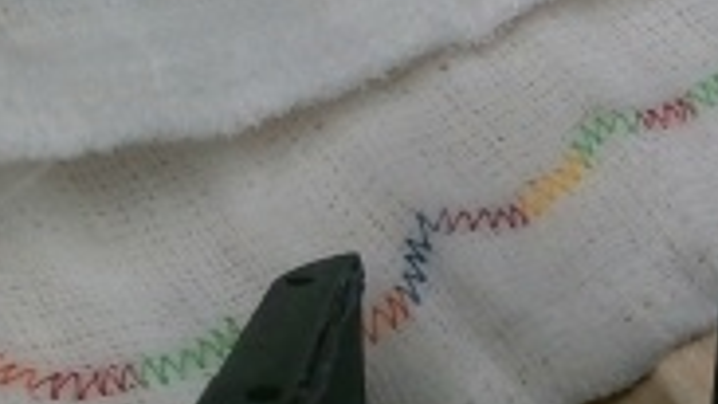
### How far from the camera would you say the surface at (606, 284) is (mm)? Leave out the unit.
117

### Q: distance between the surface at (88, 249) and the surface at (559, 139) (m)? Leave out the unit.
0.069

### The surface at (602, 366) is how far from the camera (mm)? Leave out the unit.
111

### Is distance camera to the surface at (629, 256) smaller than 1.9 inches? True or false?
False

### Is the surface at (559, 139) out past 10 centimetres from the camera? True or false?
True

